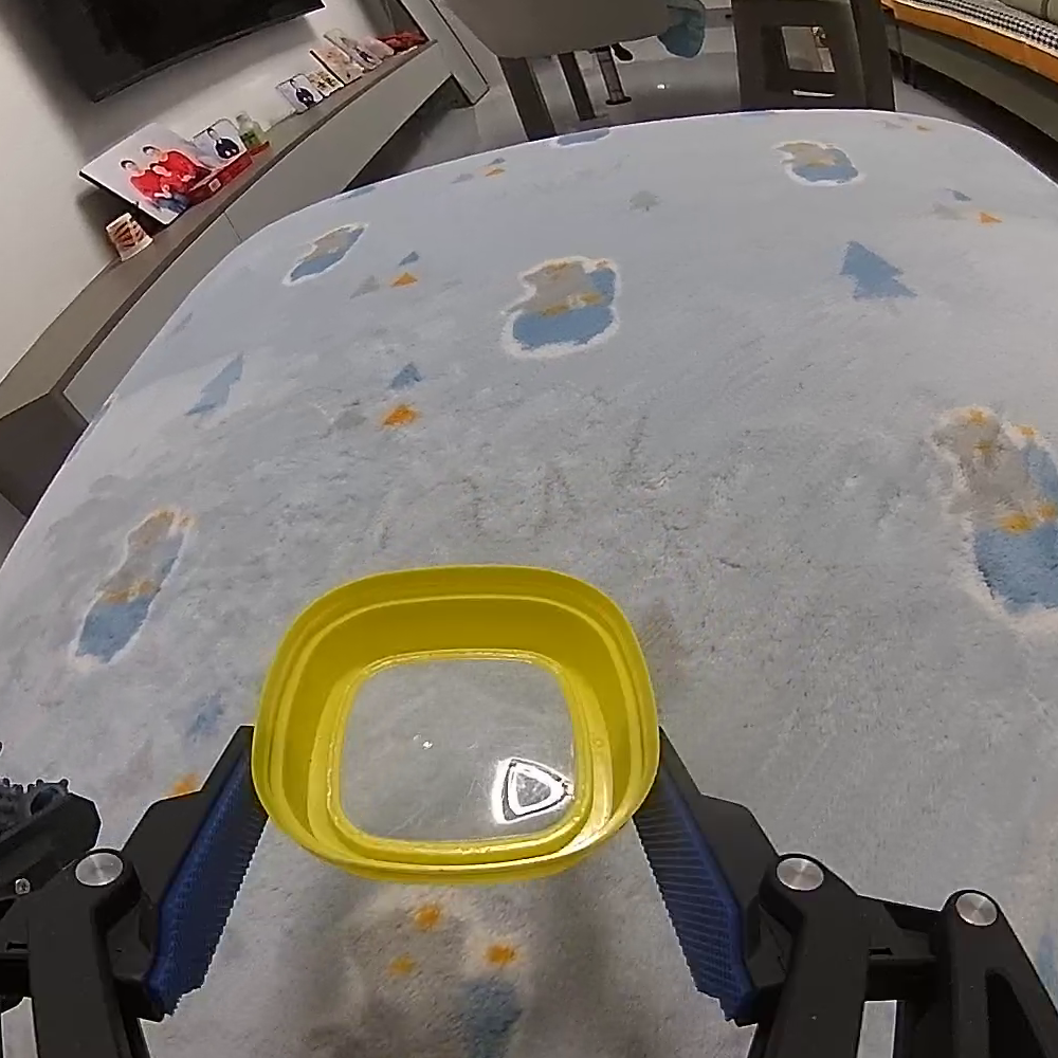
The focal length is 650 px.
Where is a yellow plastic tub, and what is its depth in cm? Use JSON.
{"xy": [530, 616], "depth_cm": 13.6}
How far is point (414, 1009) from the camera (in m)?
0.13
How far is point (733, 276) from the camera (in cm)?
25.1
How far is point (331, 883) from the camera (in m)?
0.16
